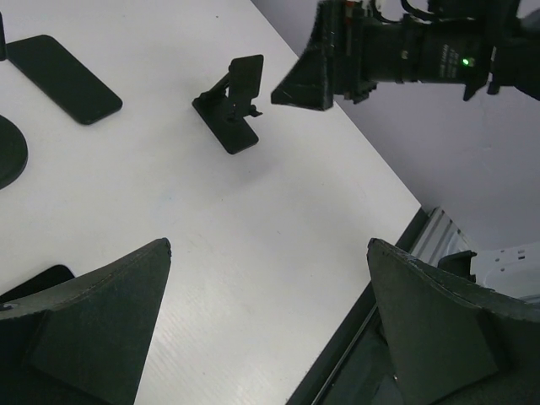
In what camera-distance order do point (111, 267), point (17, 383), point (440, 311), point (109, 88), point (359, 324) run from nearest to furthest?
point (17, 383), point (440, 311), point (111, 267), point (109, 88), point (359, 324)

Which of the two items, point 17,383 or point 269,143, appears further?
point 269,143

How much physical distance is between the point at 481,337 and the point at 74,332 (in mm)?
92

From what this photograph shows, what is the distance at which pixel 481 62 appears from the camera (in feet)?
0.959

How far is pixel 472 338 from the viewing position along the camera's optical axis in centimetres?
7.1

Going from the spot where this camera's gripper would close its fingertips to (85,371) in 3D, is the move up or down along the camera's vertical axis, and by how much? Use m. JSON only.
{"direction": "down", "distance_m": 0.025}

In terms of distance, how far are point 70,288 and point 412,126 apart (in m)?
0.781

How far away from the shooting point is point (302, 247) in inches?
21.04

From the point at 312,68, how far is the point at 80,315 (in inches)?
12.74

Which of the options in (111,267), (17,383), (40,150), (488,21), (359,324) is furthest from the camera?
(359,324)

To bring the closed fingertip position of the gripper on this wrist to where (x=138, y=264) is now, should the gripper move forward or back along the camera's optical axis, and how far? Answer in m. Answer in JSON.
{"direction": "back", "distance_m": 0.034}

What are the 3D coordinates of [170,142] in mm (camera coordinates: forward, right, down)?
(495, -151, -98)

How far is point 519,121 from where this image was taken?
24.50 inches

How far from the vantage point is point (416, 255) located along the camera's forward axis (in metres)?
0.673

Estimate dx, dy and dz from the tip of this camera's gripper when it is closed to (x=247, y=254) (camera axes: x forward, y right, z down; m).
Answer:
(0.329, -0.033, 0.050)

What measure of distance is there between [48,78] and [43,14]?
12.4 centimetres

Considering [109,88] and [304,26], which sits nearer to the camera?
[109,88]

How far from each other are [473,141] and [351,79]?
48.2cm

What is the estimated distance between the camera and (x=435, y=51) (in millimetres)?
304

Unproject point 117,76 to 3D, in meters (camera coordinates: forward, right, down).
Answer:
(0.496, -0.233, -0.199)

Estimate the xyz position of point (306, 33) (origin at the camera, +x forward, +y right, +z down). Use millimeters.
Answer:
(788, 84, -418)

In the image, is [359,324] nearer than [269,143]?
Yes

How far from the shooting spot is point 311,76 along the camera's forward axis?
0.346m

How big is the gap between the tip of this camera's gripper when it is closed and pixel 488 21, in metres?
0.281

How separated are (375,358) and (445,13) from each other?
0.458 metres

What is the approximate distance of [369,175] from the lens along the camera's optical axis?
709 mm

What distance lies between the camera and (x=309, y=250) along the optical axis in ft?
1.767
